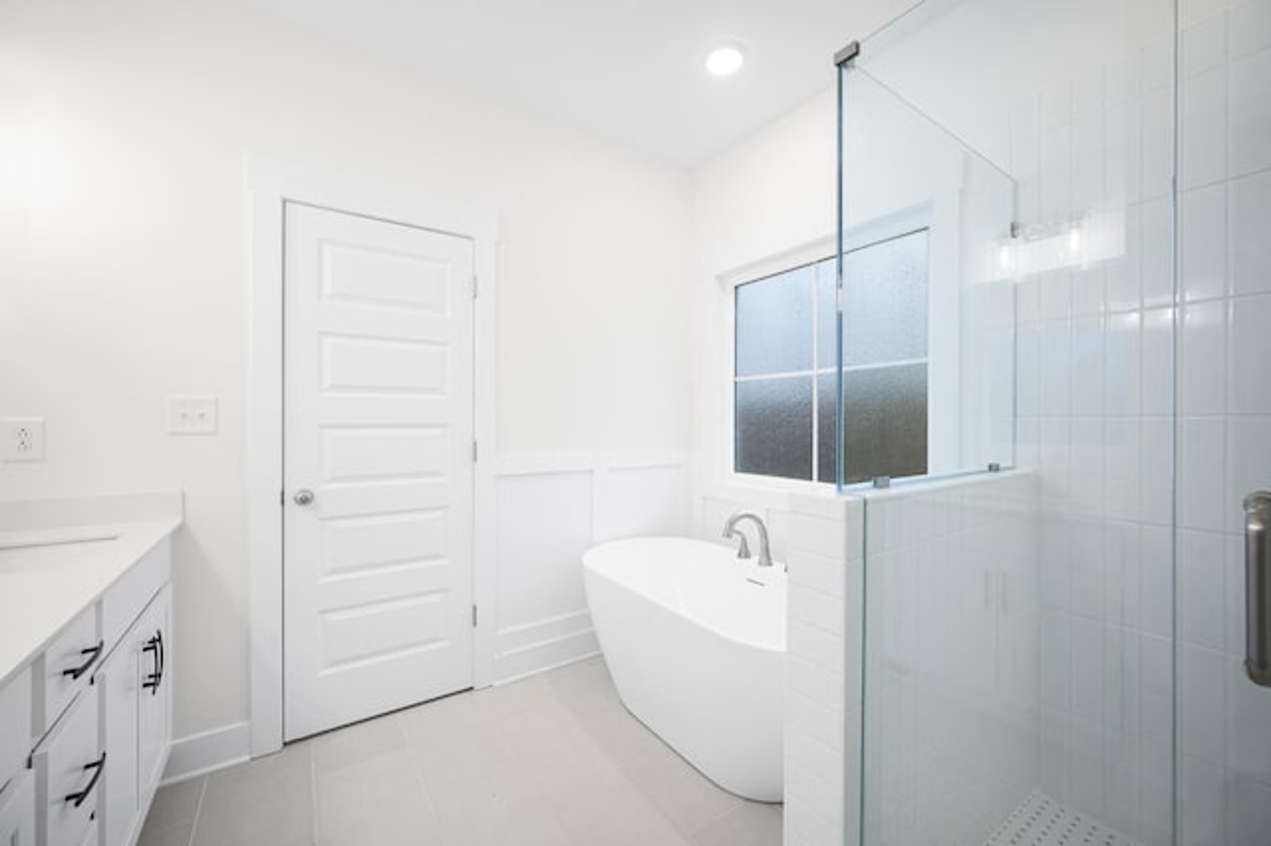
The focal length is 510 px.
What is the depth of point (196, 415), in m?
1.724
